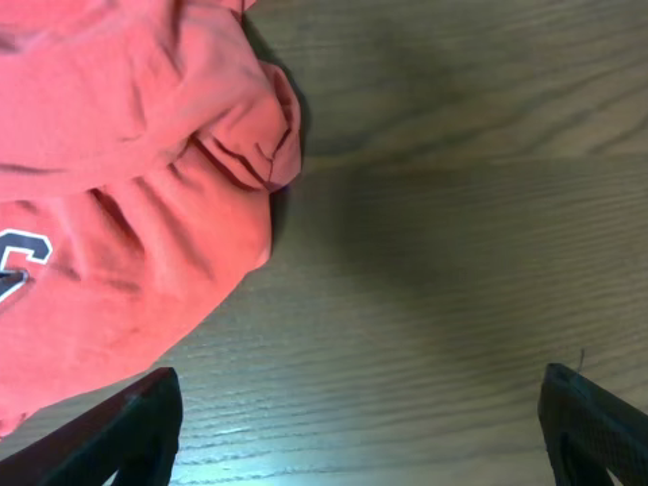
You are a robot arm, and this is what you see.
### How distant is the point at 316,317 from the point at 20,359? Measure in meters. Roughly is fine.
0.15m

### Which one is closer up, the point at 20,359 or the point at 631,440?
The point at 631,440

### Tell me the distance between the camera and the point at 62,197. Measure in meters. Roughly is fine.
0.25m

